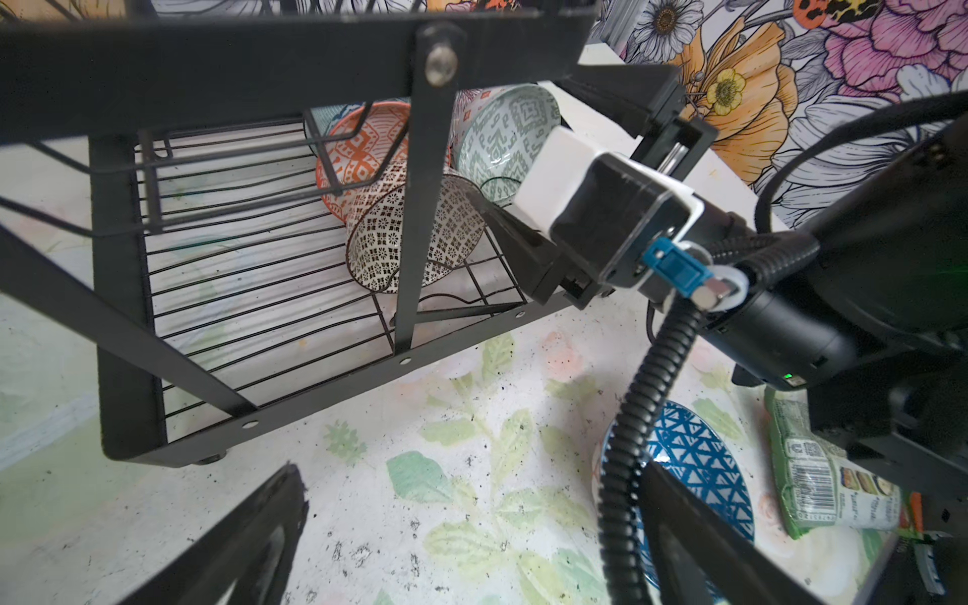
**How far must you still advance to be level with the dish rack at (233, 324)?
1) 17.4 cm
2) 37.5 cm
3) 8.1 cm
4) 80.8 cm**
1

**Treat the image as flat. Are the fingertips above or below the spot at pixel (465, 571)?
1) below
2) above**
2

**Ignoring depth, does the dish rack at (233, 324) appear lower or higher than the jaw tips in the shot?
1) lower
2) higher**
2

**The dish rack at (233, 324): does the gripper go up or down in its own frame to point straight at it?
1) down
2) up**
1

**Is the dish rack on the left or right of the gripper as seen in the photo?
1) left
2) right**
1

